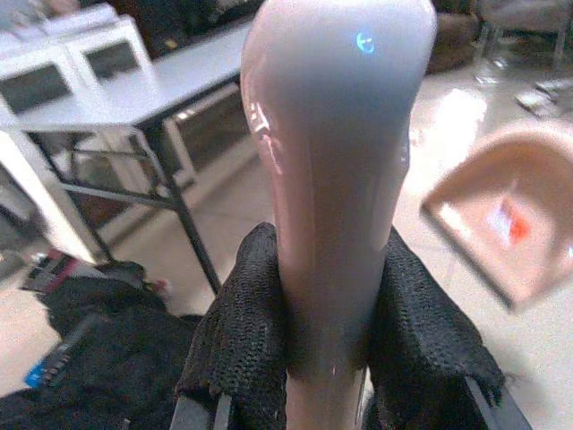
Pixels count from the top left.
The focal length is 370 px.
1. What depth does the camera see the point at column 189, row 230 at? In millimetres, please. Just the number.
845
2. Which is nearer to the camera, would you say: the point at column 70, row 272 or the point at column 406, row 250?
point at column 406, row 250
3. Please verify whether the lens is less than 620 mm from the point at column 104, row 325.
no
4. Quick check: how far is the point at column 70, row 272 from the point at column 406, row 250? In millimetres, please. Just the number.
1034
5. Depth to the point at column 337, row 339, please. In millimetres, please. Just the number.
70
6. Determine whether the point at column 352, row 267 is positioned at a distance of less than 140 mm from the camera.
yes
